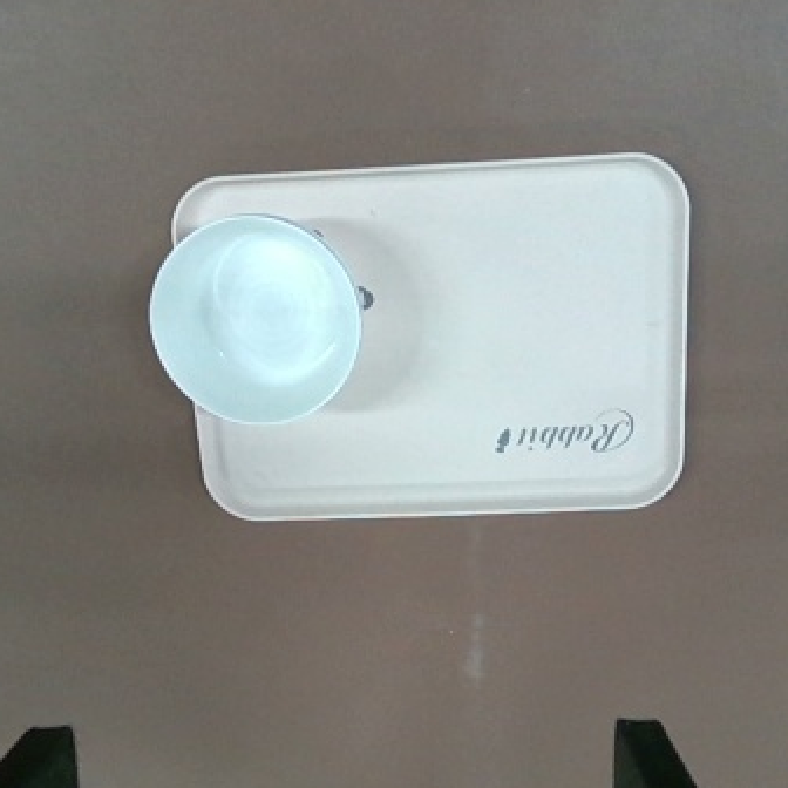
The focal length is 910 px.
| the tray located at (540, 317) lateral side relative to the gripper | right |
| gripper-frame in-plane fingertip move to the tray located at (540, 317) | 3.6 inches right, 3.0 inches up |
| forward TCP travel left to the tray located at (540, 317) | 15.8 inches |
